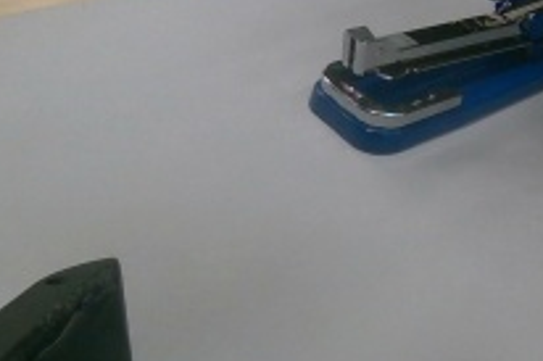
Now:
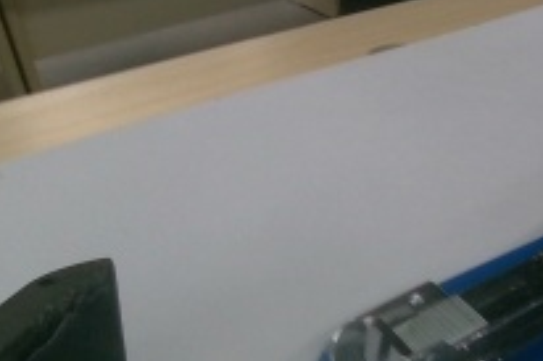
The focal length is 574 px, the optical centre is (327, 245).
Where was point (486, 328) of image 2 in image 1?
[416, 47]
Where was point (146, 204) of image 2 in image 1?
[192, 21]
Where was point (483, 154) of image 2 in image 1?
[438, 1]
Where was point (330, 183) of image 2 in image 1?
[324, 13]
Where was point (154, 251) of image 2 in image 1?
[201, 44]
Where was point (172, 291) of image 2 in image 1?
[216, 63]
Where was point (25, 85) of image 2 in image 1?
hidden
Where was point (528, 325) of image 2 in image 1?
[447, 57]
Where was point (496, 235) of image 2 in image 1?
hidden
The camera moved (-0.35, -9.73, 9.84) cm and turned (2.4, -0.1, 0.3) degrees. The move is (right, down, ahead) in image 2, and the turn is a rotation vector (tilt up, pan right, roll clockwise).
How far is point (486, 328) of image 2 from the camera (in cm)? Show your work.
Match in image 1: (416, 47)
Lens distortion: small
With the camera's turn undone = (416, 47) rotated by (-2.4, 0.1, -0.3) degrees = (415, 73)
Disparity in y = 73 − 328 = -255 px
Pixels from centre = 73 − 245 = -172 px
Depth = (focal length × move down − pixels from centre × move ahead) / disparity = (574 × (-9.73) − (-172) × 9.84) / (-255) = (-5585.02 − (-1692.48)) / (-255) = -3892.54 / (-255) = 15.3 cm
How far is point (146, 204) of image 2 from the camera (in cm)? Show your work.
Match in image 1: (192, 21)
Lens distortion: small
With the camera's turn undone = (192, 21) rotated by (-2.4, 0.1, -0.3) degrees = (194, 49)
Disparity in y = 49 − 204 = -155 px
Pixels from centre = 49 − 245 = -196 px
Depth = (focal length × move down − pixels from centre × move ahead) / disparity = (574 × (-9.73) − (-196) × 9.84) / (-155) = (-5585.02 − (-1928.64)) / (-155) = -3656.38 / (-155) = 23.6 cm
